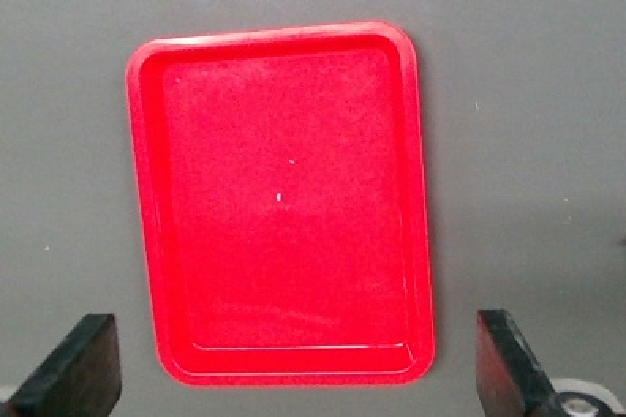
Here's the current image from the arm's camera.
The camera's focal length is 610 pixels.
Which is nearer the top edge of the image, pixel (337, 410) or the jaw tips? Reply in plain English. The jaw tips are closer to the top edge than pixel (337, 410).
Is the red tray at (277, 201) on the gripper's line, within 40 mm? no
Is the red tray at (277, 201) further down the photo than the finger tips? No.
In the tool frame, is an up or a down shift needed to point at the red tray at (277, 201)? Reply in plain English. Shift down.
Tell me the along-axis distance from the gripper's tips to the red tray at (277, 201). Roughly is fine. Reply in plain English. Roughly 417 mm ahead of the tips.
